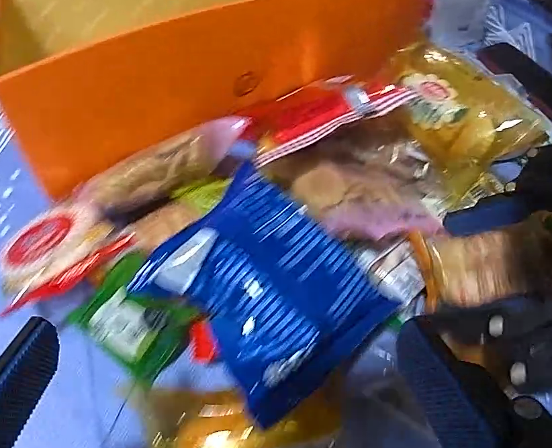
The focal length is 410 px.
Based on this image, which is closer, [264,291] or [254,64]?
[264,291]

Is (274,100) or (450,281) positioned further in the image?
(274,100)

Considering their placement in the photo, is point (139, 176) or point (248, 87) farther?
point (248, 87)

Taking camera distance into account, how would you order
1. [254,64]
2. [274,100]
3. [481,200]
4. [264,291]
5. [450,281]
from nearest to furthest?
[264,291] < [450,281] < [481,200] < [254,64] < [274,100]

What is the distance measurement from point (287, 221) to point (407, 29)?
0.23m

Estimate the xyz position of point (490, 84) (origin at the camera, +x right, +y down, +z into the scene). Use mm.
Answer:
(133, -82, 218)

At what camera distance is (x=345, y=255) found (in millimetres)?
195

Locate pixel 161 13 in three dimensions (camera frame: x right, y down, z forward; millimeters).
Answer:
(-123, -236, 406)

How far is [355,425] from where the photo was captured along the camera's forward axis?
7.99 inches

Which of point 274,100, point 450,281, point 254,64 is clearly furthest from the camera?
point 274,100

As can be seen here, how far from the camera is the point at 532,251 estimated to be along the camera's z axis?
0.21m

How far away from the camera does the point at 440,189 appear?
24.8 cm

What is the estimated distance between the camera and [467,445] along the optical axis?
73 millimetres

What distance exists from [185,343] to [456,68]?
230 millimetres

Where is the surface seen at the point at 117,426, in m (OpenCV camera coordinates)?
(-0.083, 0.113, 0.195)

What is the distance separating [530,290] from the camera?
0.20m

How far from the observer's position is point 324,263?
0.608 ft

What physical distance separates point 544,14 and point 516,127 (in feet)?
1.39

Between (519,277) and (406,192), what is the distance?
0.09 m

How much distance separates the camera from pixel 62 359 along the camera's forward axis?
0.21 m

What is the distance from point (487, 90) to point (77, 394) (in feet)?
0.98

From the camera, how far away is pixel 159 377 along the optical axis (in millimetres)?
213

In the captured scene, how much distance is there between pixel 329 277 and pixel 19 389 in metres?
0.13
